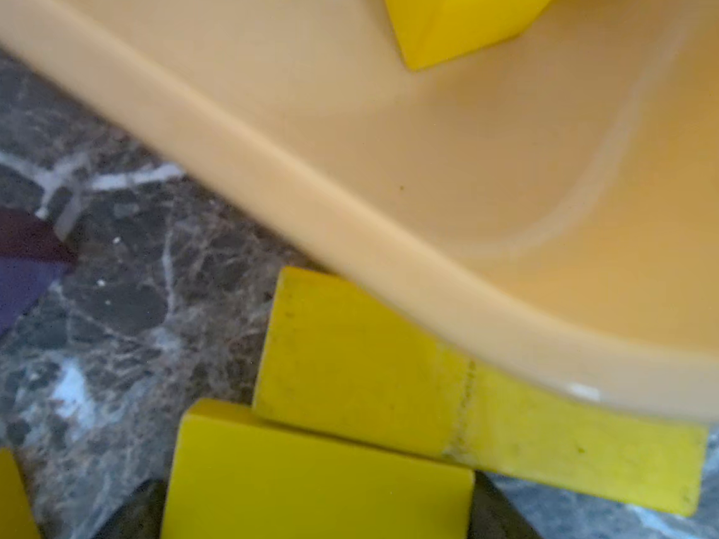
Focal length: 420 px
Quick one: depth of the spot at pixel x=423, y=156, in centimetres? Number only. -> 10.1
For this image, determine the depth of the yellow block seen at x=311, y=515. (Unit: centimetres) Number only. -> 8.4
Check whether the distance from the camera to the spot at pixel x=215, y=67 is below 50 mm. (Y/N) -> N.
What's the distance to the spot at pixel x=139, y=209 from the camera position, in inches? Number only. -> 3.8
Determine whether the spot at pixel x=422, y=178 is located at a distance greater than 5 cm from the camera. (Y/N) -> Y.
